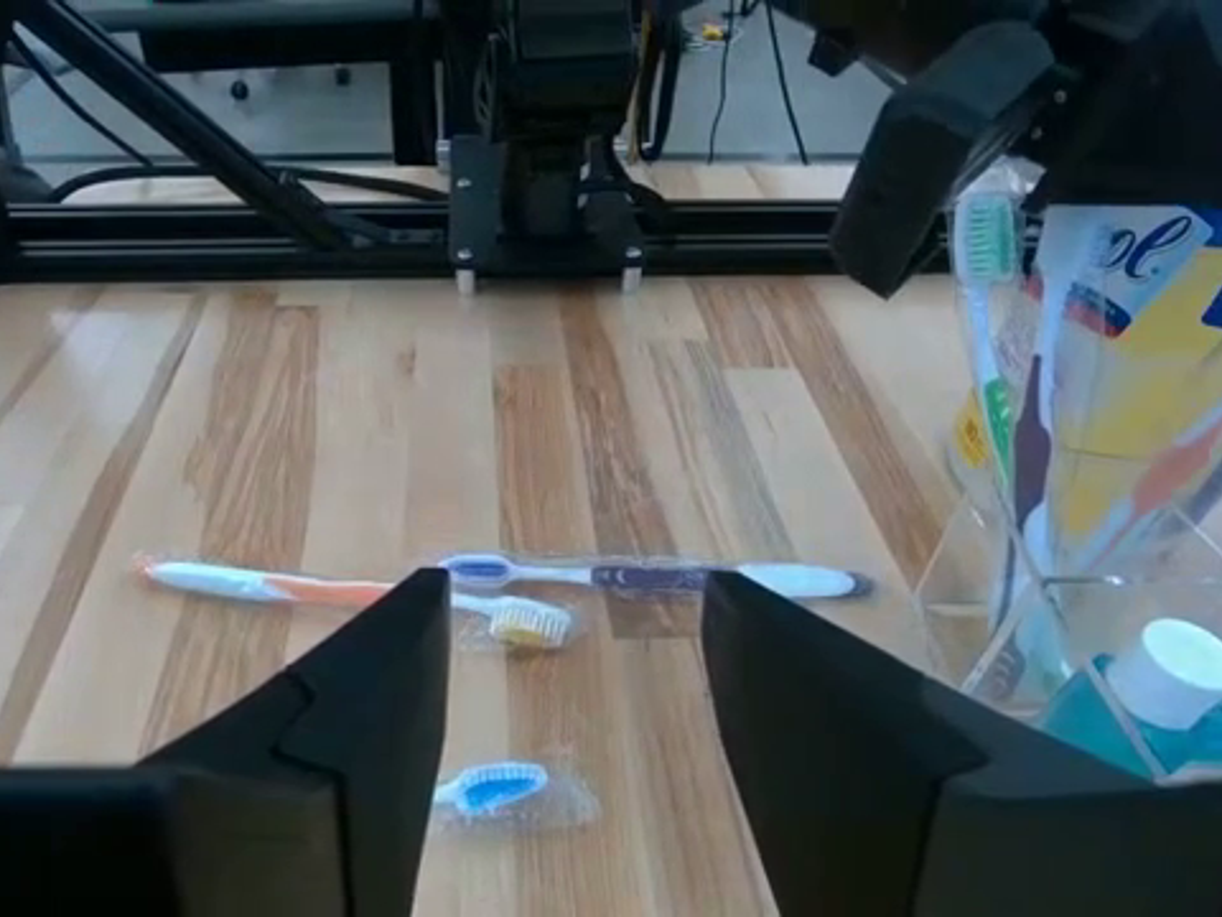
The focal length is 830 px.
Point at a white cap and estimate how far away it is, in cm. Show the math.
Location: (1174, 673)
Edge pixels: (1132, 715), (1211, 635)
Apparent size = sqrt((1211 - 1132)^2 + (715 - 635)^2) = 112 px
Real size: about 2.9 cm
Depth = focal length * real size / apparent size = 830 * 2.9 / 112 = 21.5 cm
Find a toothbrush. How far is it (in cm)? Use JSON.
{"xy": [484, 571], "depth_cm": 35.2}
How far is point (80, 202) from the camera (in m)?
0.61
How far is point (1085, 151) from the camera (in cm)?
19.6
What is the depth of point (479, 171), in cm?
60.2
